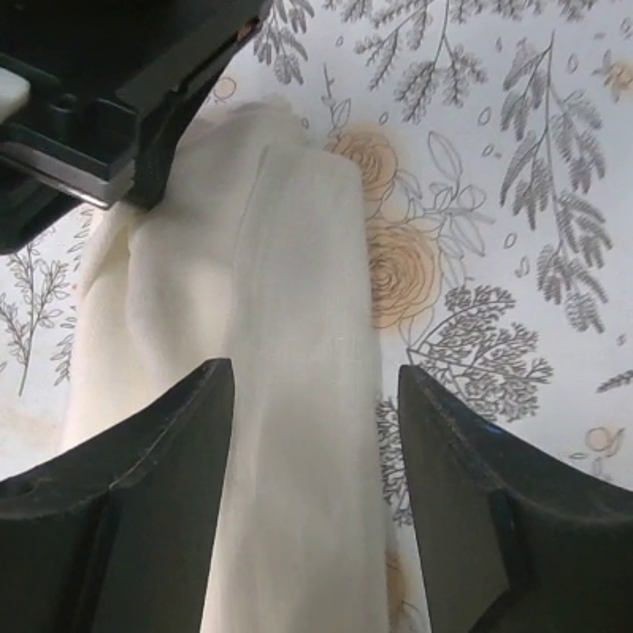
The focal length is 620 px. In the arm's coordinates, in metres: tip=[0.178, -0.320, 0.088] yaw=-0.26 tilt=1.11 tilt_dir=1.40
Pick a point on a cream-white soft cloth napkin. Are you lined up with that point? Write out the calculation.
Cream-white soft cloth napkin: pixel (245, 268)
Where the gripper would land, going straight down: (345, 395)
Offset right in the image ~ -0.033 m
Offset up in the image ~ 0.042 m
Image right, in the arm's axes = (cos(yaw), sin(yaw)) = (cos(-0.26), sin(-0.26)) = (0.966, -0.257)
Image up, in the arm's axes = (-sin(yaw), cos(yaw)) = (0.257, 0.966)
Move = offset right * image right + offset up * image up = -0.033 * (0.966, -0.257) + 0.042 * (0.257, 0.966) = (-0.021, 0.049) m
New position = tip + move = (0.178, -0.320) + (-0.021, 0.049) = (0.157, -0.271) m
Length of the move = sqrt((-0.021)**2 + 0.049**2) = 0.053 m
Lined up (within 0.02 m)? 0.053 >= 0.02, so no
